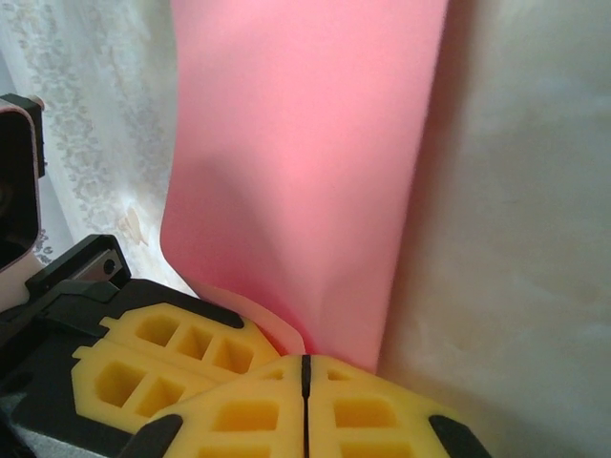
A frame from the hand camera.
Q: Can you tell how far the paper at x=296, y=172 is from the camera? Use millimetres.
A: 92 mm
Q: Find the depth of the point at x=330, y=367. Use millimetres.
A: 82 mm
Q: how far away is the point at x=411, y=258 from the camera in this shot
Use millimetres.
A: 73 mm
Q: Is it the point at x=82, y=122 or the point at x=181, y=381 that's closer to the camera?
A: the point at x=181, y=381
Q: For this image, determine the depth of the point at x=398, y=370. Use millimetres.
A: 86 mm
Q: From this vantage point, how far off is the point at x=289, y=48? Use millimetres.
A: 81 mm
